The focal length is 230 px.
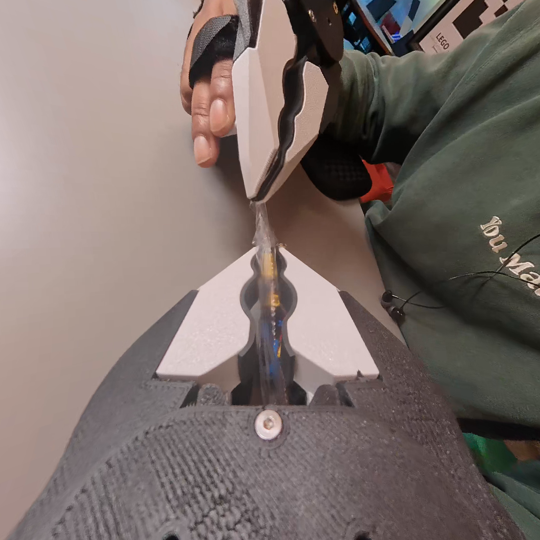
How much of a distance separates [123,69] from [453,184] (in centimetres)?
35.7

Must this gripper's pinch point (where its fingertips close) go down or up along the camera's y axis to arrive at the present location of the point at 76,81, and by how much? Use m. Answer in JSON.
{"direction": "up", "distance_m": 0.116}

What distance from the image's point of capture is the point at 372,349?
0.235 ft

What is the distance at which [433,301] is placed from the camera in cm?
27.8

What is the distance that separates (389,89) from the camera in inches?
12.40

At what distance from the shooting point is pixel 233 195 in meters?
0.207

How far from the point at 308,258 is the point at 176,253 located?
0.132m

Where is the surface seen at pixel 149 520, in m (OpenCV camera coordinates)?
(-0.020, 0.042, 0.038)

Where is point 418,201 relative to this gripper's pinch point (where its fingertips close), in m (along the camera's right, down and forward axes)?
(0.195, -0.075, 0.146)

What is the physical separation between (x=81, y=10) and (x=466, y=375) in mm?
493

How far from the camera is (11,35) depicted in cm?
14.3

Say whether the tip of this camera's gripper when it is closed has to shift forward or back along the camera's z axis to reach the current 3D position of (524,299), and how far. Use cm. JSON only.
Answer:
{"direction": "forward", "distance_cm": 6.6}

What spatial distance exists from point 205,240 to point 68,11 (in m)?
0.208

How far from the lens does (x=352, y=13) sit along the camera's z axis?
10.951 ft

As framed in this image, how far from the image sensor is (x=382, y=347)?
0.237 feet

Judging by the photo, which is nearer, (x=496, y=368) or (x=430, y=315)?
(x=496, y=368)

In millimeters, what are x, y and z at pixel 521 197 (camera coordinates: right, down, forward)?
(257, -74, 231)

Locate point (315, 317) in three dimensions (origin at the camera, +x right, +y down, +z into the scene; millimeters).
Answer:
(17, 17, 83)

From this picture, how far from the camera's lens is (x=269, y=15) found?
0.358 ft

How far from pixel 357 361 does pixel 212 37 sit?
165 mm

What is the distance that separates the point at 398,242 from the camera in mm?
315

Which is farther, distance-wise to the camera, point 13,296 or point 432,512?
point 13,296

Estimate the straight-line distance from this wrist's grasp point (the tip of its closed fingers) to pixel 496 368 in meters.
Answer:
0.267

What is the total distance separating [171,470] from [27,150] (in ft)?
0.574

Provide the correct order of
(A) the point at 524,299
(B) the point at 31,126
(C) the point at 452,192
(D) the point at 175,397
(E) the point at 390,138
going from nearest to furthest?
(D) the point at 175,397 < (B) the point at 31,126 < (A) the point at 524,299 < (C) the point at 452,192 < (E) the point at 390,138

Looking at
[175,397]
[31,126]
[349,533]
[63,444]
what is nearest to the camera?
[349,533]

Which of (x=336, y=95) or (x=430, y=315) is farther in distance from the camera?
(x=430, y=315)
